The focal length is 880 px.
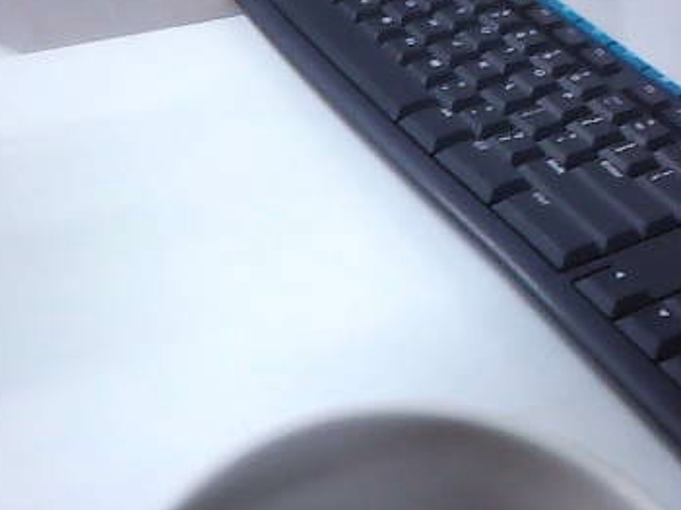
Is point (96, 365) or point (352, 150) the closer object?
point (96, 365)

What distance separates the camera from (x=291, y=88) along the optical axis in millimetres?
392

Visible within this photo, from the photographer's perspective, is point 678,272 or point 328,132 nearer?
point 678,272

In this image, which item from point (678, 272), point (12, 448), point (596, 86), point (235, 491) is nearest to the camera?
point (235, 491)

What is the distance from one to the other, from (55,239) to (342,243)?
10.3 centimetres

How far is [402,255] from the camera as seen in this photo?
0.327 m

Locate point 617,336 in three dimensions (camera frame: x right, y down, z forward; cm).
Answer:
(8.7, 2.5, 27.4)

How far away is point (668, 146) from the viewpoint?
1.101 feet

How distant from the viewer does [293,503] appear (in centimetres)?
12.8

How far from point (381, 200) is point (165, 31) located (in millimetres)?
142

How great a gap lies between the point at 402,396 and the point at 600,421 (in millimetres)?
64

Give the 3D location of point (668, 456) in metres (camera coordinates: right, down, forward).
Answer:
(0.102, 0.063, 0.275)

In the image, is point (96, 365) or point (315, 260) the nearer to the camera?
point (96, 365)

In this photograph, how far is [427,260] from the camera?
1.068 ft

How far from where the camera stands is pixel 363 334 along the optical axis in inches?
11.78

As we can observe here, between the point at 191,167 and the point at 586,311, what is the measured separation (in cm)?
16.4

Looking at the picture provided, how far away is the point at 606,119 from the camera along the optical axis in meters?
0.346

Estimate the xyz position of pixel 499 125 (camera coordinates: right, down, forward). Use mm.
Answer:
(61, -50, 338)

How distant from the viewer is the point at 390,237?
13.09 inches

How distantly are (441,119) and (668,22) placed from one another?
0.726 feet

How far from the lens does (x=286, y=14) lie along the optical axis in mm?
390

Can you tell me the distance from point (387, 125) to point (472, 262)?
0.208 ft

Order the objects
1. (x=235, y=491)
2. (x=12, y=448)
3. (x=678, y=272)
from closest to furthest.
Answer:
(x=235, y=491) → (x=12, y=448) → (x=678, y=272)
